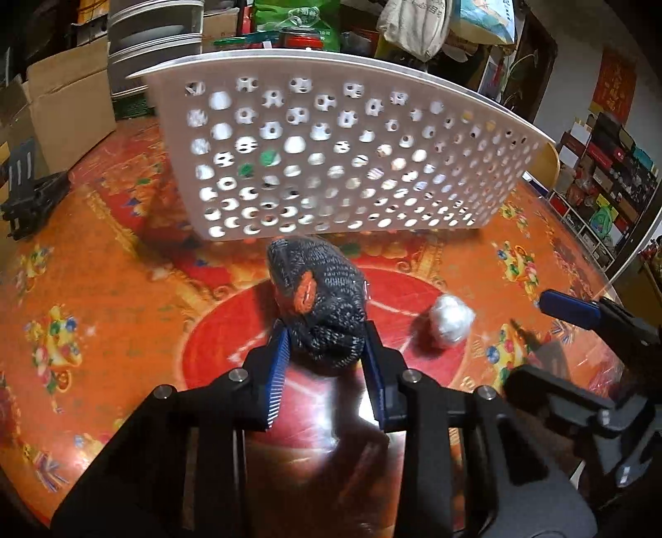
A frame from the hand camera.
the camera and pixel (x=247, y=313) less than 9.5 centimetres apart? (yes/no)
No
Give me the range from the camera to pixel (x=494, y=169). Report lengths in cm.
About 14.7 centimetres from the camera.
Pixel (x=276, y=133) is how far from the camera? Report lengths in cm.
It's roughly 10.6 centimetres from the lens.
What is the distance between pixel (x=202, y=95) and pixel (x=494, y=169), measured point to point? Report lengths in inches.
Around 7.4 inches.
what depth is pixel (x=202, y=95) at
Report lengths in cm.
That's 8.2 centimetres.
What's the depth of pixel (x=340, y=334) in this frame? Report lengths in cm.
It's 10.5 centimetres away.
